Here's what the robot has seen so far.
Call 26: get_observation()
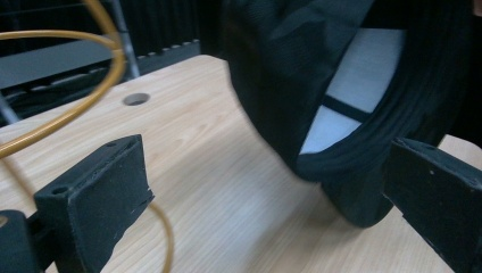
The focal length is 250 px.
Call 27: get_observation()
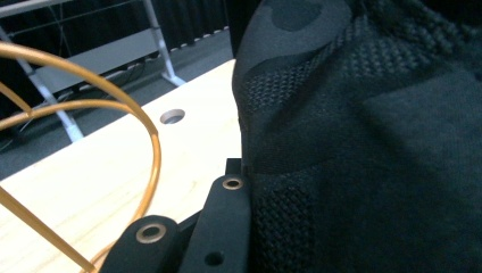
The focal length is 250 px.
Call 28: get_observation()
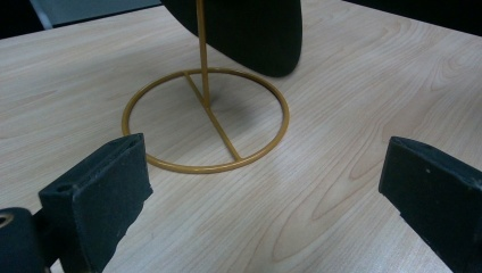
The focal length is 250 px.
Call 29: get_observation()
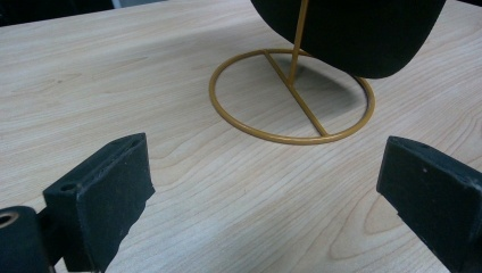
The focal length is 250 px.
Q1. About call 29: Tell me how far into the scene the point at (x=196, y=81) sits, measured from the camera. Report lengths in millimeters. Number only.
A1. 259

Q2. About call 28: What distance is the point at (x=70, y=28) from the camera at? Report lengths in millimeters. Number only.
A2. 398

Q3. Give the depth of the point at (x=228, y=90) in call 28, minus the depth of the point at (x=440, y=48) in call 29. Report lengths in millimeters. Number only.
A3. -47

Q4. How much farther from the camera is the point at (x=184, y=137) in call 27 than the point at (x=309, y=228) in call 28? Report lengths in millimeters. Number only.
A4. 270

